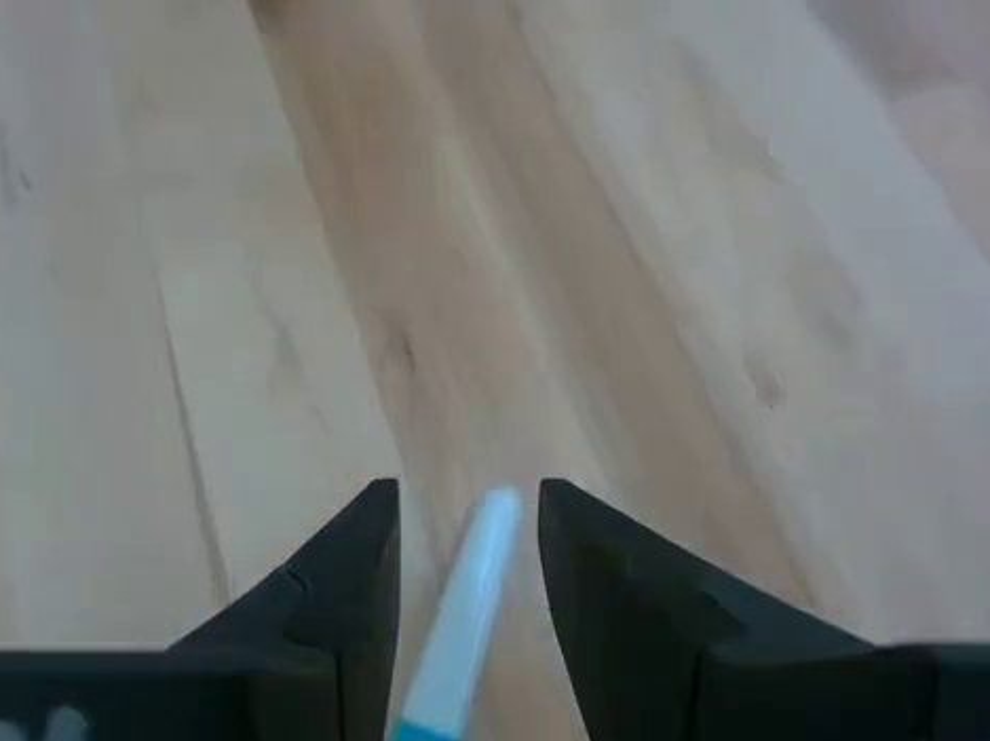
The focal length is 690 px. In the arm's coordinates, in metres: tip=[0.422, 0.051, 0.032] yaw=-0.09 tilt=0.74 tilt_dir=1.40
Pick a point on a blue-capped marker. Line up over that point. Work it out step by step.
Blue-capped marker: at (463, 602)
Spot straight below the gripper: (435, 543)
Error right in the image: about 0.005 m
Error up in the image: about -0.013 m
Image right, in the arm's axes = (cos(yaw), sin(yaw)) = (cos(-0.09), sin(-0.09)) = (0.996, -0.090)
Image up, in the arm's axes = (-sin(yaw), cos(yaw)) = (0.090, 0.996)
Move = error right * image right + error up * image up = 0.005 * (0.996, -0.090) + (-0.013) * (0.090, 0.996) = (0.004, -0.013) m
Target = tip + move = (0.422, 0.051) + (0.004, -0.013) = (0.426, 0.038) m
Distance to move = sqrt(0.004^2 + (-0.013)^2) = 0.014 m
Lined up before moving (within 0.02 m)? 0.014 < 0.02, so yes
